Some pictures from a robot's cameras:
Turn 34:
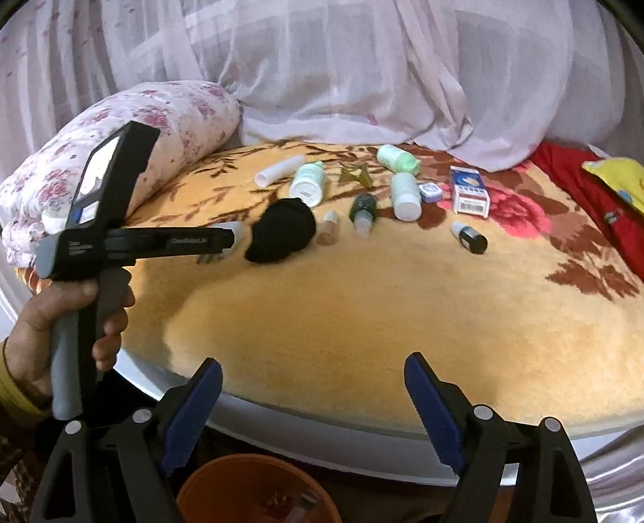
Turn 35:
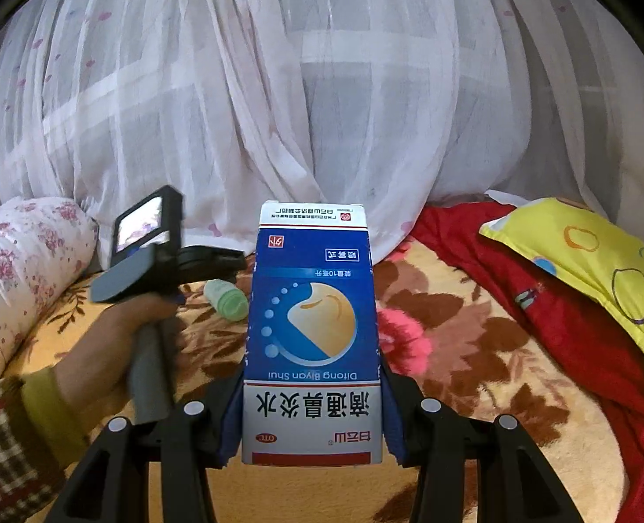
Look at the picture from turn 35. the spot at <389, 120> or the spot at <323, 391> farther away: The spot at <389, 120>.
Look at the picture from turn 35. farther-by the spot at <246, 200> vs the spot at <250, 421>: 41.5 cm.
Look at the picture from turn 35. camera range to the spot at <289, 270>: 11.0 cm.
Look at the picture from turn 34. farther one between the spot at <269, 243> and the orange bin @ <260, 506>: The orange bin @ <260, 506>.
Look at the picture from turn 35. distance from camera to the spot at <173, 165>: 48.1 cm.
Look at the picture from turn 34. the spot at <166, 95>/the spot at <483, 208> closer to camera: The spot at <483, 208>.
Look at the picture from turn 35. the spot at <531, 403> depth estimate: 18.4 cm.
